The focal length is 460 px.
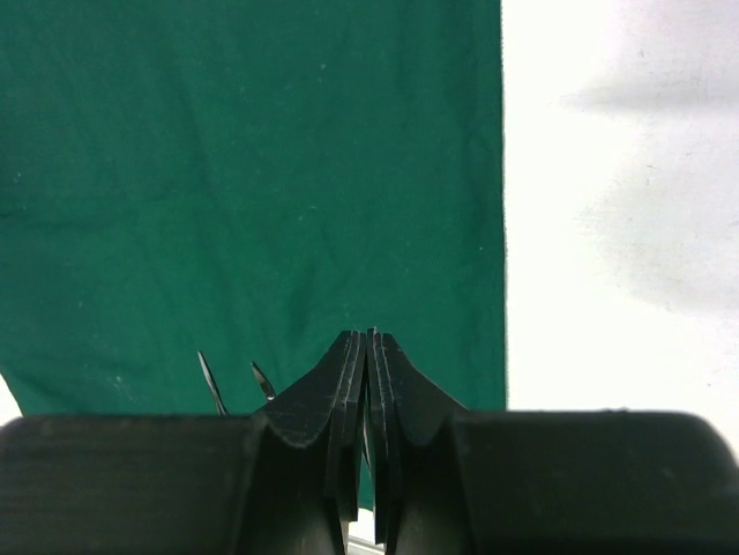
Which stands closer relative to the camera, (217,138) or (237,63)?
(237,63)

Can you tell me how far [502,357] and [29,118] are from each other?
38.6 cm

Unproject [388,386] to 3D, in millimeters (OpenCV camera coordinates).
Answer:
(4, 23, 94)

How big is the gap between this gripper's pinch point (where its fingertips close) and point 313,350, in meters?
0.204

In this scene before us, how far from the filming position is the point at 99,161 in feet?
1.096

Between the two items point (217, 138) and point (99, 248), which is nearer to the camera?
point (217, 138)

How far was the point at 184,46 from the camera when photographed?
267 millimetres

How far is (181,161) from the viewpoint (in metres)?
0.307

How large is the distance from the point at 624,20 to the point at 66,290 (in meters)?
0.478

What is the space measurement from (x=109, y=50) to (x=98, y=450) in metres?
0.332

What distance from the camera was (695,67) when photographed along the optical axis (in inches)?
7.53

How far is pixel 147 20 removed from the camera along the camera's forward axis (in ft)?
0.877

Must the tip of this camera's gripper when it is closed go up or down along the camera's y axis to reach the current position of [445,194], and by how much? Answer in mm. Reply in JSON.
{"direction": "up", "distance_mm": 64}

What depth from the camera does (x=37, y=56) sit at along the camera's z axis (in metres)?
0.309

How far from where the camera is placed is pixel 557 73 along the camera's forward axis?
0.210 m

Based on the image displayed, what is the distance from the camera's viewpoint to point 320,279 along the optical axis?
0.312m

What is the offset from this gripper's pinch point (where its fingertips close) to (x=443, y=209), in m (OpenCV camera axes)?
(0.046, -0.056, 0.109)

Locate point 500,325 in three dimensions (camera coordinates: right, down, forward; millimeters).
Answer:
(83, 31, 281)

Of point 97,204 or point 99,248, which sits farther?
point 99,248

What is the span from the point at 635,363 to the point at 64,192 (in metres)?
0.432

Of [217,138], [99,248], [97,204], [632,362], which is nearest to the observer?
[632,362]

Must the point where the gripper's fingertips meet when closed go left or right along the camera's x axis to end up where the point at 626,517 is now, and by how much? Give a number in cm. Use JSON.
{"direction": "right", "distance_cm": 2.0}

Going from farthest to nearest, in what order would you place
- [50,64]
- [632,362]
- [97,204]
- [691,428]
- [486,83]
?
[97,204] → [50,64] → [632,362] → [486,83] → [691,428]

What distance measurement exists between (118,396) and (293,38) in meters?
0.421

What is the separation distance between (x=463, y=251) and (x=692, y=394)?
0.156 m

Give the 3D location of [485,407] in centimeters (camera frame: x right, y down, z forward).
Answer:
(8.2, 9.1, 31.4)

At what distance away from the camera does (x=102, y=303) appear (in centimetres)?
41.7
